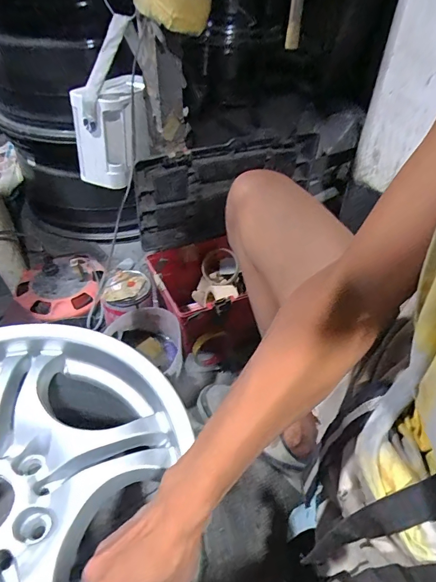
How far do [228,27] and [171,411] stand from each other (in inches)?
56.31

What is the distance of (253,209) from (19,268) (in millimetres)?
619

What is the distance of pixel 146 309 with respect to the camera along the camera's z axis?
30.22 inches

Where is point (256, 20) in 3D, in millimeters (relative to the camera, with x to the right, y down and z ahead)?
(137, -968, 1404)

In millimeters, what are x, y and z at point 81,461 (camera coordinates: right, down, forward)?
(-157, 195, 437)

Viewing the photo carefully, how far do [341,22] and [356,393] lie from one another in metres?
1.585

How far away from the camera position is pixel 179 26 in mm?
571

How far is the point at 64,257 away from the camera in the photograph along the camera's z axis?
0.900m

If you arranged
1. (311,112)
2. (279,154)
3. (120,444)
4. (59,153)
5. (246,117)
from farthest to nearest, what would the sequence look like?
(246,117) > (311,112) > (59,153) > (279,154) > (120,444)

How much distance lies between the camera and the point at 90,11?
760 mm

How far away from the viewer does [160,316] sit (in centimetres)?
77.4

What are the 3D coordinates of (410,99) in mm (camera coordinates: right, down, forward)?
(308, -306, 629)

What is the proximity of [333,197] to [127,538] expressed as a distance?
980 millimetres

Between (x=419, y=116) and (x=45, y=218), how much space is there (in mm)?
903

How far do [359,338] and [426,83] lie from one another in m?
0.478

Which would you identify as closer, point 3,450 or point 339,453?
point 339,453

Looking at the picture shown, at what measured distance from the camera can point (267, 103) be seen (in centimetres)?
159.9

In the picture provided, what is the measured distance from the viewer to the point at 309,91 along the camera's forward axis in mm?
1593

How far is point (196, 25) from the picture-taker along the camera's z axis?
0.586 metres

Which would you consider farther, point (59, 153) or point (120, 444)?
point (59, 153)

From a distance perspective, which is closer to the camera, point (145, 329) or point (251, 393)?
point (251, 393)

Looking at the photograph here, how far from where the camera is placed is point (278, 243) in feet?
1.686

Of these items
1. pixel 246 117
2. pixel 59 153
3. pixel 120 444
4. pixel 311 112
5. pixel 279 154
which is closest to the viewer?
pixel 120 444
